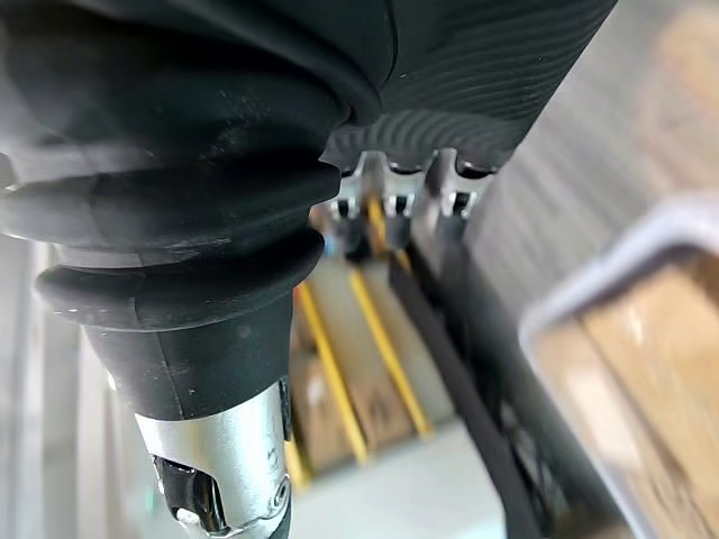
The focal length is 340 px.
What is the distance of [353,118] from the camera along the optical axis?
0.226ft

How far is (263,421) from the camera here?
0.08 metres

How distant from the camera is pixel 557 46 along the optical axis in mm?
69

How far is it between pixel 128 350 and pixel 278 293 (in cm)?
2.9

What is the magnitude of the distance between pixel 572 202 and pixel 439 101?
1.10 meters

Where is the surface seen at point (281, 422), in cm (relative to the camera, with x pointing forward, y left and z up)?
(8.7, 1.8, -3.5)

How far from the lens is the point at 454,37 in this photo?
0.200 feet

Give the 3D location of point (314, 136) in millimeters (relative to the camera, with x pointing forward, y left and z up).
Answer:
(61, 7, 27)

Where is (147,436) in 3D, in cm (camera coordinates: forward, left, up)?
(7.3, 4.4, -3.3)

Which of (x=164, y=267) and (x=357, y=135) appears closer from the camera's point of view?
(x=164, y=267)

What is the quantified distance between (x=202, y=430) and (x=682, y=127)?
0.93 m

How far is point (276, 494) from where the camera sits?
8.8 centimetres

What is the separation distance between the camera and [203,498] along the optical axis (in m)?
0.08

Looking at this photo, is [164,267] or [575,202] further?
[575,202]

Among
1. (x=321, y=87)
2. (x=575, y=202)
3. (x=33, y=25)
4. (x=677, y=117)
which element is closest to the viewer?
(x=33, y=25)

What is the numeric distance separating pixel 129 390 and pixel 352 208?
121mm

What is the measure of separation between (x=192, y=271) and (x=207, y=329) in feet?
0.04

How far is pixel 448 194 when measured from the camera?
5.67 inches

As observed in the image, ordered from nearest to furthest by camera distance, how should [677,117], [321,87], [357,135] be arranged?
[321,87]
[357,135]
[677,117]

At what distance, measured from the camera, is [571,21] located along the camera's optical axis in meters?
0.07

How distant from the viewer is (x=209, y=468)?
7.6cm

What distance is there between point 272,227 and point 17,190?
3.7 cm

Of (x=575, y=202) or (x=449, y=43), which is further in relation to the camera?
(x=575, y=202)
